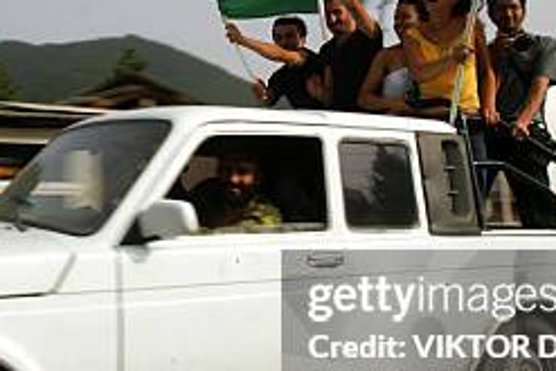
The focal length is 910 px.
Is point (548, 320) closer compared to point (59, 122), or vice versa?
point (548, 320)

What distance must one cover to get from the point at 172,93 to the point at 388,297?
40.4 ft

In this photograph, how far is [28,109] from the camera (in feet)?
38.0

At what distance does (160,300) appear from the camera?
3737mm

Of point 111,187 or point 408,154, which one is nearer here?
point 111,187

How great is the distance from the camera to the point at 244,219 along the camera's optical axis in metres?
4.21

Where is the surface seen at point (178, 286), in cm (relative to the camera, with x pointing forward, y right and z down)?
(380, -42, 43)

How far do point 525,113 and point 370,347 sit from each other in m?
2.28

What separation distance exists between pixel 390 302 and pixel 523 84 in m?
2.47

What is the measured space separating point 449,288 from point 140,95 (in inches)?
499

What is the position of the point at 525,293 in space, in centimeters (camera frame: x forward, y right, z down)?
(511, 131, 58)

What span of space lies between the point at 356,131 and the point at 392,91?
1388 mm

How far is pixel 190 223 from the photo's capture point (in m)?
3.60

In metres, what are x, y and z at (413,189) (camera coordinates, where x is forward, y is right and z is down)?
(4.71, 0.67, 0.02)

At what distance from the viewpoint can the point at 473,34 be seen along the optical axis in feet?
18.9

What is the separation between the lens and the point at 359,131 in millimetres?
4540

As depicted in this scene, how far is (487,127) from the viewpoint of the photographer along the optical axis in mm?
5909

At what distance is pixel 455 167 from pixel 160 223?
1.95 m

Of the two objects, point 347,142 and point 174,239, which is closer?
point 174,239

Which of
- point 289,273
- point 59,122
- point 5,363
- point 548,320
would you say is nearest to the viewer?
point 5,363

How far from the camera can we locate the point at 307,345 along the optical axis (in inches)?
166

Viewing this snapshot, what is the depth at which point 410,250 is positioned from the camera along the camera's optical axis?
4588mm

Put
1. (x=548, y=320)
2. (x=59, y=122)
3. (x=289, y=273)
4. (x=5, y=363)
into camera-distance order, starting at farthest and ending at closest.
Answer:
(x=59, y=122)
(x=548, y=320)
(x=289, y=273)
(x=5, y=363)
